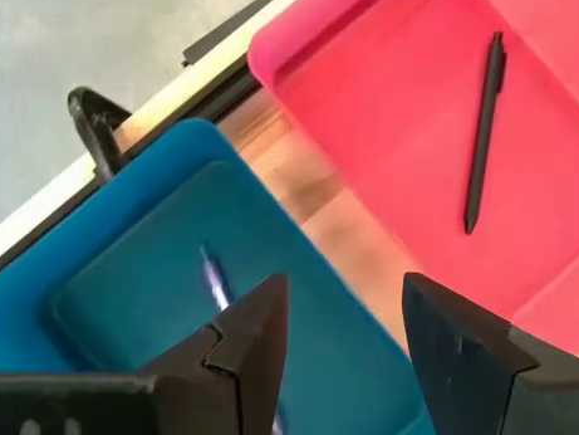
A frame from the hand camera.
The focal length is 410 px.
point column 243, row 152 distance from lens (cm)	29.9
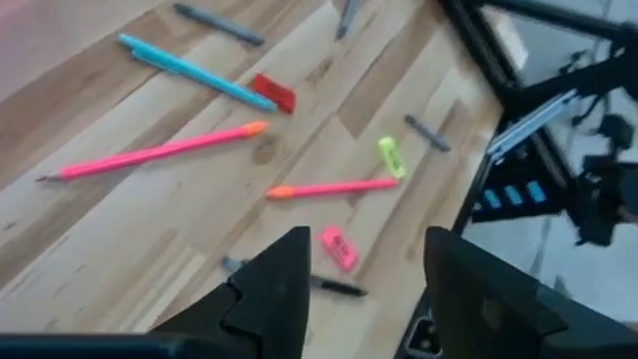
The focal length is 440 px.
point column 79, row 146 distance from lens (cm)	31.6
